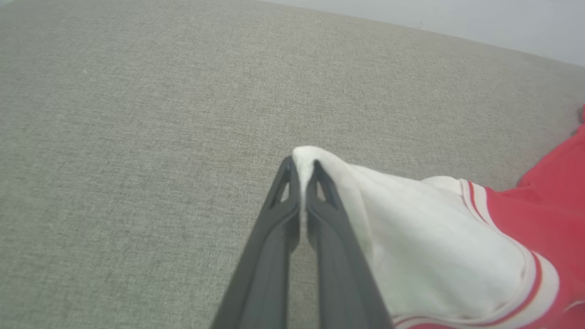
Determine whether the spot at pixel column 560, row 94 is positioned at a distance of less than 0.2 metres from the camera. Nope.
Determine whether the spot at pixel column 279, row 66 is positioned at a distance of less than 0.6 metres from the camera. Yep.
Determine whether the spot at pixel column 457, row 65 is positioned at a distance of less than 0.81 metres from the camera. Yep.
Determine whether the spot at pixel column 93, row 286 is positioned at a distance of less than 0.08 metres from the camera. Nope.
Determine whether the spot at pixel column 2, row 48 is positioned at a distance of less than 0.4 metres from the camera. Yep.
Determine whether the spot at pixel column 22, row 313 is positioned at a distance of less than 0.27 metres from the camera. Yep.
